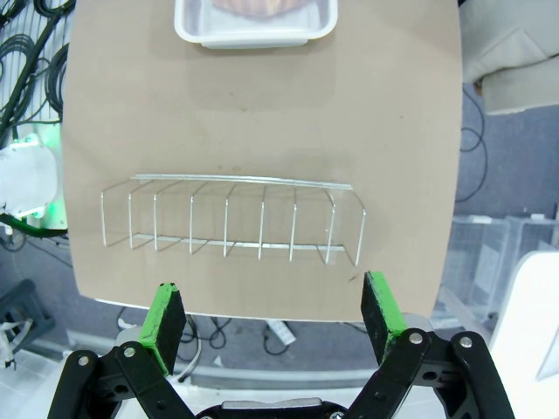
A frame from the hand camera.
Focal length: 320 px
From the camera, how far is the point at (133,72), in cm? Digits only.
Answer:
39.4
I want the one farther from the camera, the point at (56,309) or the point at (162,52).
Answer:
point at (56,309)
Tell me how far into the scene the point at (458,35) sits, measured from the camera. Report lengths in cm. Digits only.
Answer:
35.9
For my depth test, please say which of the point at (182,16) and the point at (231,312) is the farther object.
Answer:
point at (231,312)
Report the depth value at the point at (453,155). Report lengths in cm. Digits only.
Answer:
39.6
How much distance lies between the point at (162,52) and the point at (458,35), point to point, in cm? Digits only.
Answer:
42.7
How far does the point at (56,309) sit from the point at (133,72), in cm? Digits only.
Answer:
192.8
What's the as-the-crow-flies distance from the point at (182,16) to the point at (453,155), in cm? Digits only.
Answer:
39.8
